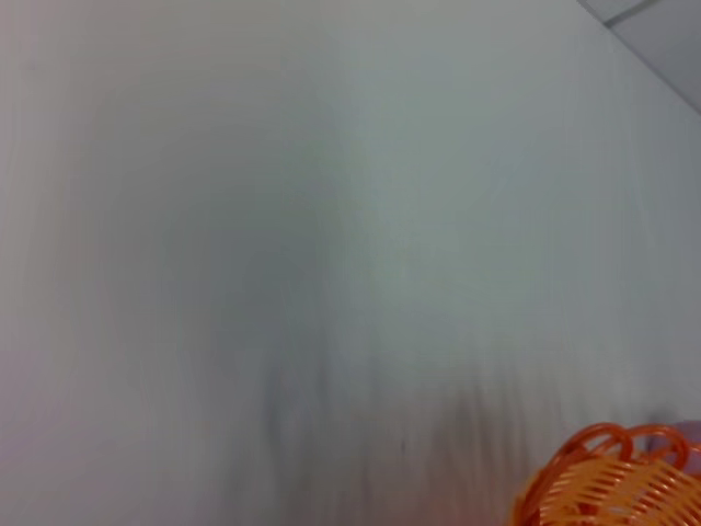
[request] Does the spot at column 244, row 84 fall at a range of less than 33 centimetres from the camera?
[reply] yes
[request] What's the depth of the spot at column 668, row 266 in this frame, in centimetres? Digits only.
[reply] 44.2
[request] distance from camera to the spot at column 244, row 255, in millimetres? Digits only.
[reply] 197
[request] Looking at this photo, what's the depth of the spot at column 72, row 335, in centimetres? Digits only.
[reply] 15.5
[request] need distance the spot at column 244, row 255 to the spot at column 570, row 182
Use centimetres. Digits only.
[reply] 23.6
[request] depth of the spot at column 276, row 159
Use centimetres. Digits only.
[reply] 21.7
